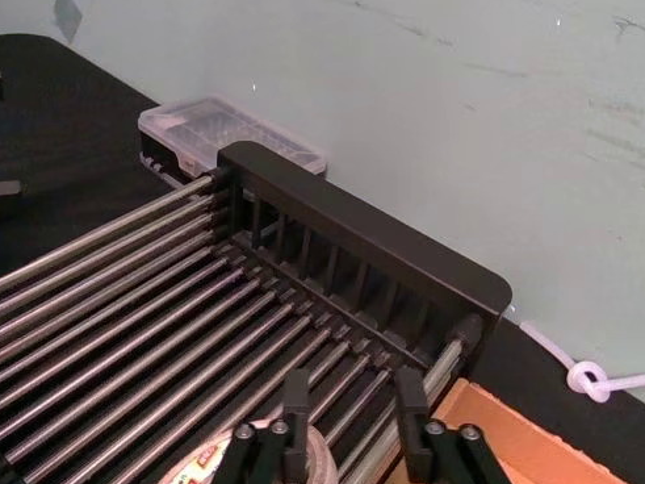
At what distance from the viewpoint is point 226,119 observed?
483 millimetres

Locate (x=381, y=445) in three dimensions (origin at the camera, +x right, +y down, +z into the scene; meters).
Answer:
(0.025, 0.085, 0.217)

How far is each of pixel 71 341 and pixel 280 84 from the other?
270mm

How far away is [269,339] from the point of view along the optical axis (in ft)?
1.139

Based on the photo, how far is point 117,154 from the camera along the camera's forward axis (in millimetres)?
504

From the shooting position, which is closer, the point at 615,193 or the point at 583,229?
the point at 615,193

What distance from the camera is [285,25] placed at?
42.4 cm

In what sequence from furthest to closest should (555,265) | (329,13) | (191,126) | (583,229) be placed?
1. (191,126)
2. (329,13)
3. (555,265)
4. (583,229)

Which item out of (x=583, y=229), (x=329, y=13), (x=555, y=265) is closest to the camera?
(x=583, y=229)

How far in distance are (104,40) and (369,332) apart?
0.512 meters

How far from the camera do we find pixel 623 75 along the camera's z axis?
275 millimetres

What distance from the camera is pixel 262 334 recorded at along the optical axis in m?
0.338

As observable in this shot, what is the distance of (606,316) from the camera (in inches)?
13.45

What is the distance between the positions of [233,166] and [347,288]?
0.381 feet

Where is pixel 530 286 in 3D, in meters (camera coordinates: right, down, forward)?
(0.151, 0.032, 0.372)

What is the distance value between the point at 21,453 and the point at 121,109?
41.0cm

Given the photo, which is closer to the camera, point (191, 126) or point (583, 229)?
point (583, 229)

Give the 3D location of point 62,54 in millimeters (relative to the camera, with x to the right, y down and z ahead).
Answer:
(-339, -244, 674)

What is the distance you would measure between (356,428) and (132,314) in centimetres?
15.8

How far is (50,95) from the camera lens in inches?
22.89

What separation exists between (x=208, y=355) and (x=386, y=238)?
0.438 ft

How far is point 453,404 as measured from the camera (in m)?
0.285

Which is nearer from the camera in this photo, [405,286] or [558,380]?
[405,286]
